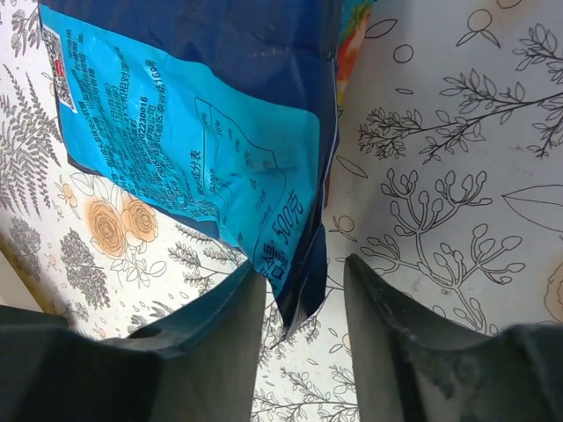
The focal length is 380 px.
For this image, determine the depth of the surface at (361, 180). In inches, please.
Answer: About 5.5 in.
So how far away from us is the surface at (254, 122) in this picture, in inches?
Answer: 3.2 in from the camera.
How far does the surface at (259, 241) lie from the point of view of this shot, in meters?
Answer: It's about 0.102 m away.
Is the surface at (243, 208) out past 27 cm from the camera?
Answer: No
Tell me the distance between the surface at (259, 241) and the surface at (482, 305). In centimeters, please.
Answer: Around 8.2 cm.
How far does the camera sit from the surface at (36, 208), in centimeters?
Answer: 30.2 cm, roughly.
